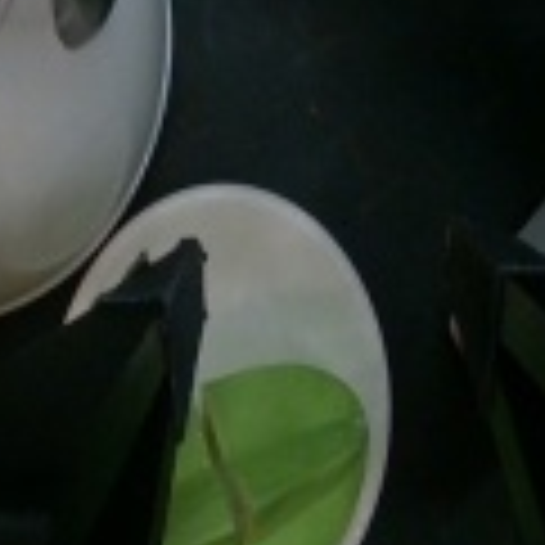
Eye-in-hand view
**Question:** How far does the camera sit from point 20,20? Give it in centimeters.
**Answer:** 14.3 centimeters

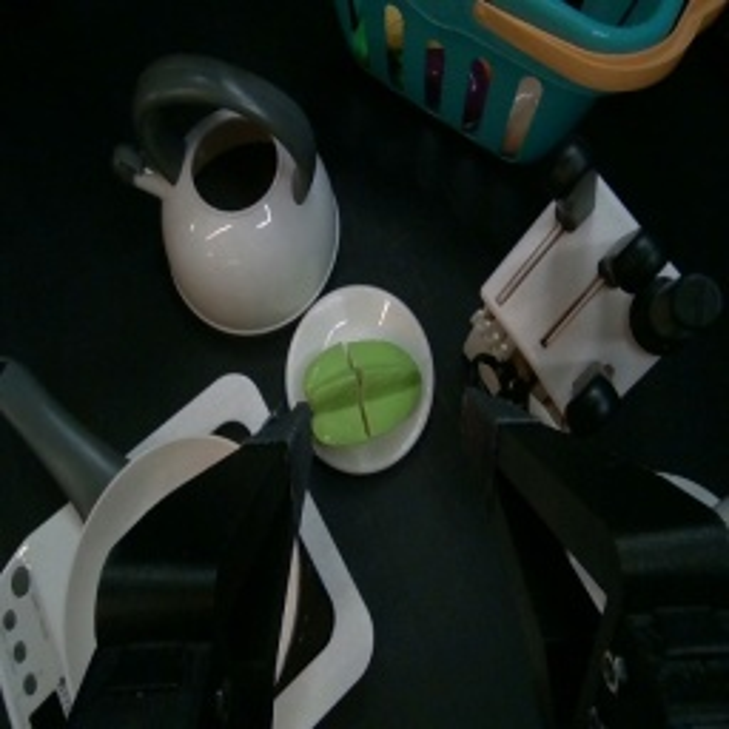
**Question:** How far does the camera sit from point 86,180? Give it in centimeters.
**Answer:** 33.8 centimeters

